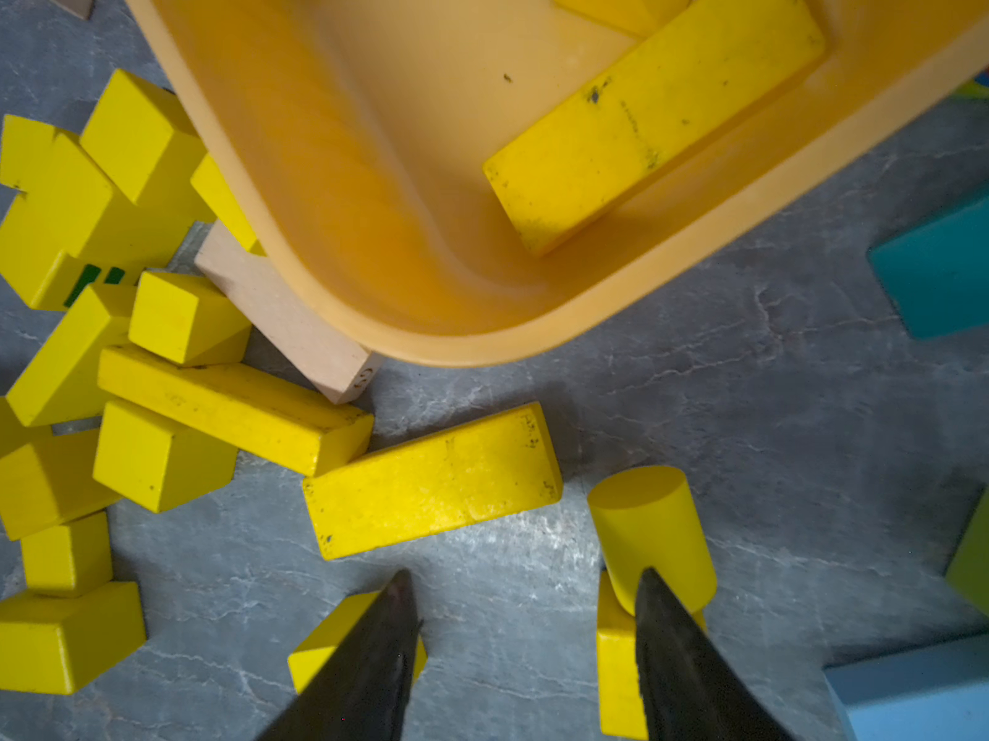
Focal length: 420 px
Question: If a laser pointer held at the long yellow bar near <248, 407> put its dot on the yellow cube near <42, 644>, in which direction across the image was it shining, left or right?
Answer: left

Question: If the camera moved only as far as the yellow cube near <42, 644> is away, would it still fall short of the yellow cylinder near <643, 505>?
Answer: no

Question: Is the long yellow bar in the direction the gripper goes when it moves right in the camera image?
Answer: no

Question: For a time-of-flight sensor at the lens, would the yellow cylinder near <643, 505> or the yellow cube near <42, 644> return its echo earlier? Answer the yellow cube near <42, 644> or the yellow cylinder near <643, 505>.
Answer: the yellow cylinder

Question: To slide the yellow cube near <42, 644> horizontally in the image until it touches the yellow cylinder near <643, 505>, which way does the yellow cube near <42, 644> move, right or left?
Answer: right

